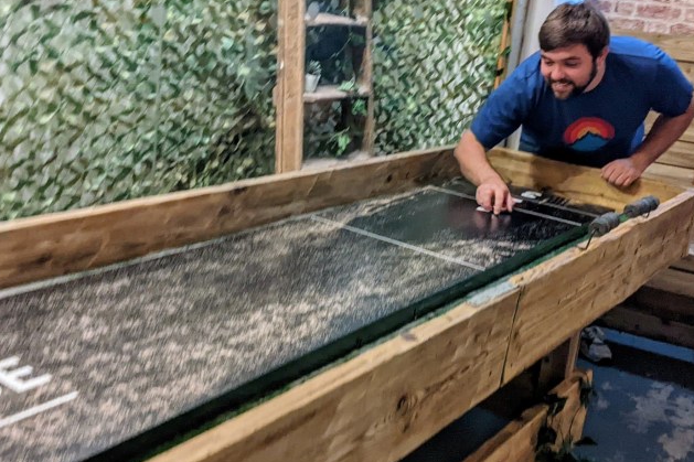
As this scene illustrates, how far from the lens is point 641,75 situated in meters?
2.31

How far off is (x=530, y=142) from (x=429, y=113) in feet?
1.93

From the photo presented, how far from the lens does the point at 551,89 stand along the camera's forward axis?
2317 millimetres

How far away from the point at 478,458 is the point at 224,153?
1.16 metres

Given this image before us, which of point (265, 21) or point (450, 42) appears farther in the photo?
point (450, 42)

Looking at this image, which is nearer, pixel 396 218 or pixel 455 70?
pixel 396 218

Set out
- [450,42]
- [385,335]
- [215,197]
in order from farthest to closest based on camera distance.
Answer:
[450,42] > [215,197] > [385,335]

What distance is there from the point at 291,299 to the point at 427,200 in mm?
919

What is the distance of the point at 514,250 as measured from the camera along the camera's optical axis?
1.75 metres

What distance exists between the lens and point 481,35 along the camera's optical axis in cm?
312

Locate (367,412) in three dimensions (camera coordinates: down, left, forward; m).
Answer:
(0.28, -0.03, 1.10)

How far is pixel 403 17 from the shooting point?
2.79m

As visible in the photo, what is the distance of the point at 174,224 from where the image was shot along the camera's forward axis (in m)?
1.61

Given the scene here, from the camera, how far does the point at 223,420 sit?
0.99 metres

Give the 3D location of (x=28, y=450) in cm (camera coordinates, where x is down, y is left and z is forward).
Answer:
(27, 39, 86)

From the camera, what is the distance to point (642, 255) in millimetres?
2046

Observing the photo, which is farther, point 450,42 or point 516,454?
point 450,42

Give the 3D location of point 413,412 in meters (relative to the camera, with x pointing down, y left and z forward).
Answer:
(0.31, -0.11, 1.22)

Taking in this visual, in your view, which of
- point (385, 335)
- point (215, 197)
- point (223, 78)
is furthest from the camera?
point (223, 78)

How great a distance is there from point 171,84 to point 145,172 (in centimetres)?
26

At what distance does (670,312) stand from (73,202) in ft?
8.26

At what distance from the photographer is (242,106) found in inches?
87.2

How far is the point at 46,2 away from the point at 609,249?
4.90 ft
